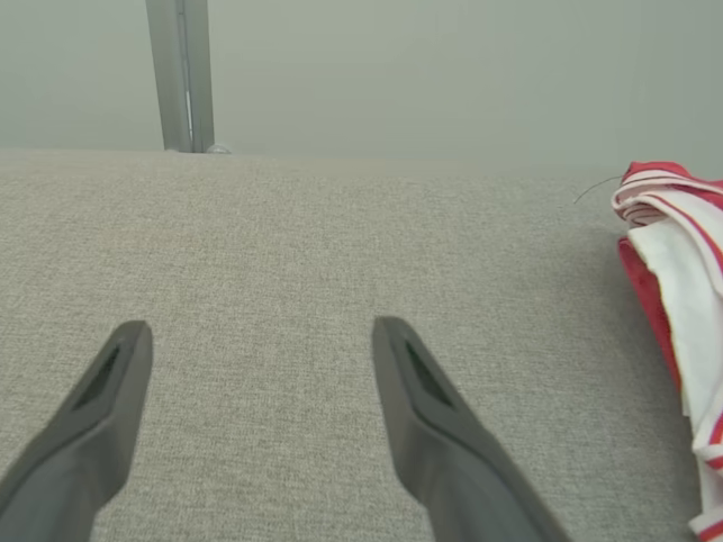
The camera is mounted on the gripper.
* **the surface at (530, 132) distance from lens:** 30.4 in
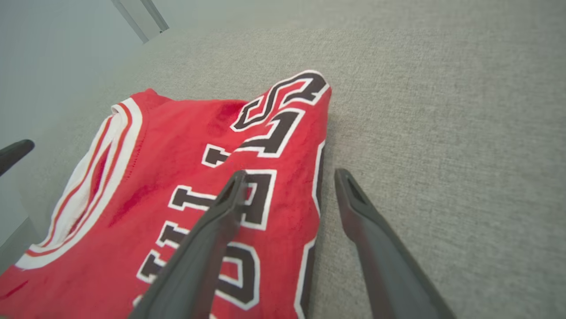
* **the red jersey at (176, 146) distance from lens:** 5.9 in
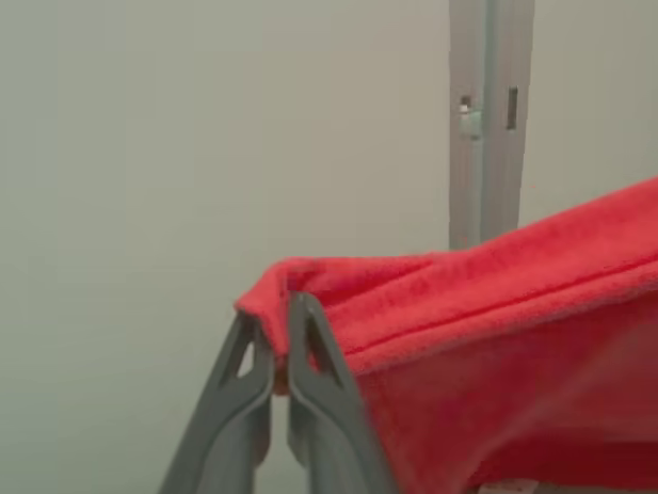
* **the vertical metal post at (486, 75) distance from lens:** 17.5 in
